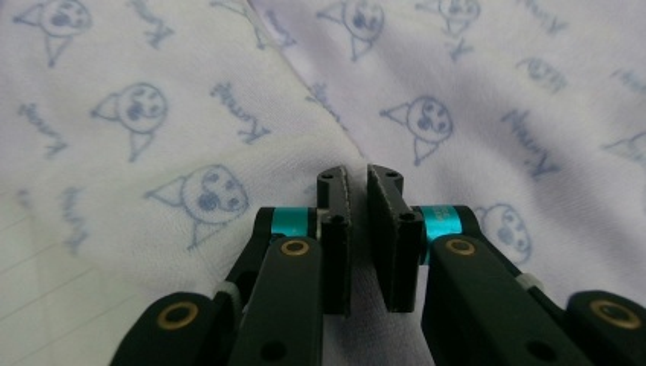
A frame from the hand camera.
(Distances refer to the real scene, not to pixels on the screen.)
Input: What distance separates the spot at (406,173) from the spot at (616,150)?
Output: 8.0 cm
Input: Is the cloth at (459,78) nearer the camera than the spot at (573,267), or is it the reverse?
Output: The spot at (573,267) sits closer.
Input: Ranking the spot at (406,173) and the spot at (492,73) by distance from the camera, which comes out farther?
Output: The spot at (492,73) is the farther one.
Input: Estimate how far from the lens the spot at (104,264) is.
Output: Maybe 11.7 cm.
